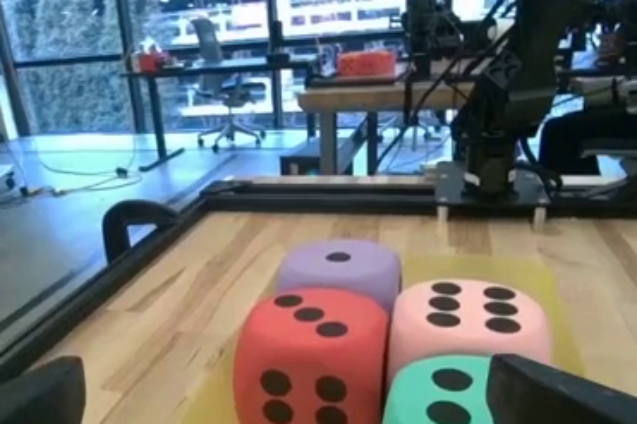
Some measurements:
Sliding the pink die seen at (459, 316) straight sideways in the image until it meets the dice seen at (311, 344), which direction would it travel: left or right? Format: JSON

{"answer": "left"}

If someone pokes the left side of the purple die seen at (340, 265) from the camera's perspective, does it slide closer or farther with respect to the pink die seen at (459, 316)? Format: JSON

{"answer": "closer"}

